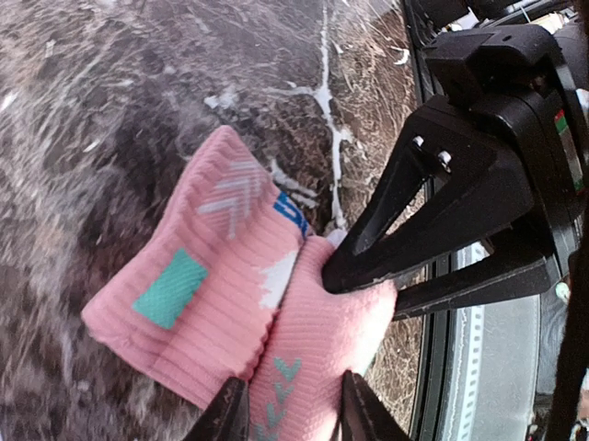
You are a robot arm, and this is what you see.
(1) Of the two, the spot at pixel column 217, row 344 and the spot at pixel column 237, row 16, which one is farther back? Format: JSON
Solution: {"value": "spot at pixel column 237, row 16"}
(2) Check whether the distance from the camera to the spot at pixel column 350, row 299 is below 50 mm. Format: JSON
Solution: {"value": false}
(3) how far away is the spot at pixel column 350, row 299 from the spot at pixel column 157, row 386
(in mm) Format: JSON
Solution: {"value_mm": 76}
